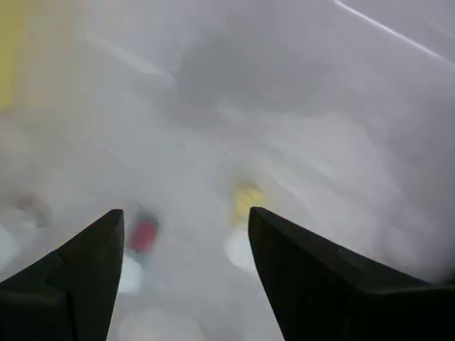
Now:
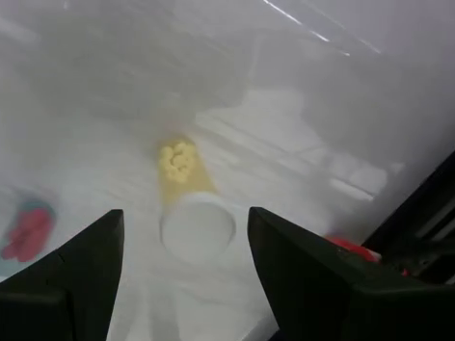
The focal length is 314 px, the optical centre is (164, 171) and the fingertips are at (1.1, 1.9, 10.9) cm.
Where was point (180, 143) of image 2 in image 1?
[251, 188]
